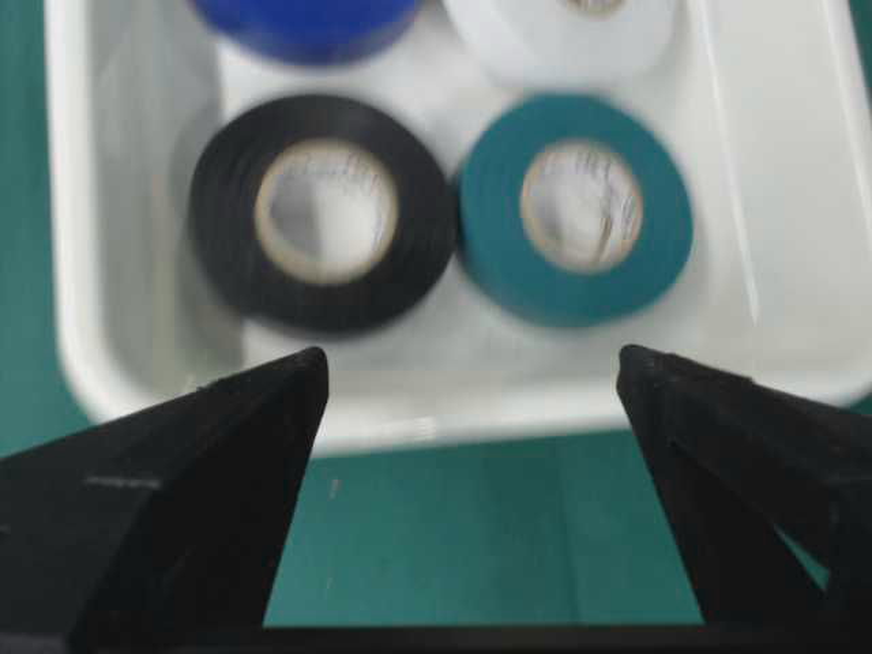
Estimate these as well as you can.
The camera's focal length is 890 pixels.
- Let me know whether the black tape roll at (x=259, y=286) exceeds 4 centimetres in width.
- Yes
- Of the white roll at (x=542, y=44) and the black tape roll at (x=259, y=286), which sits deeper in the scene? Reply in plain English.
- My answer is the white roll.
